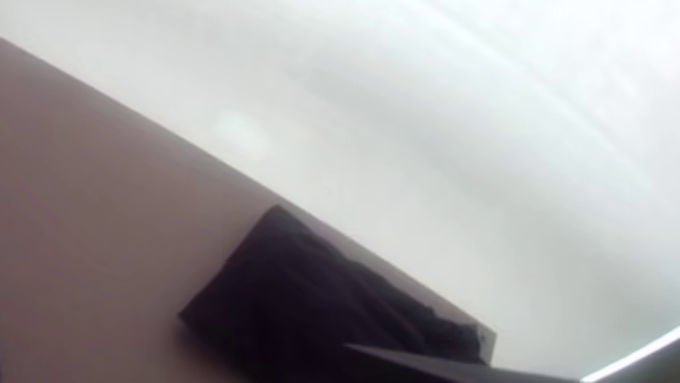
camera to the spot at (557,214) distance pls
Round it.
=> Roughly 68 centimeters.
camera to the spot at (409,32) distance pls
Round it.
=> Roughly 59 centimeters.
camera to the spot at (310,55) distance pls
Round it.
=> Roughly 64 centimeters.
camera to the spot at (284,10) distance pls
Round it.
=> Roughly 61 centimeters.
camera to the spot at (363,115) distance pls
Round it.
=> Roughly 68 centimeters.
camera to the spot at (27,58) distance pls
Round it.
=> Roughly 59 centimeters.
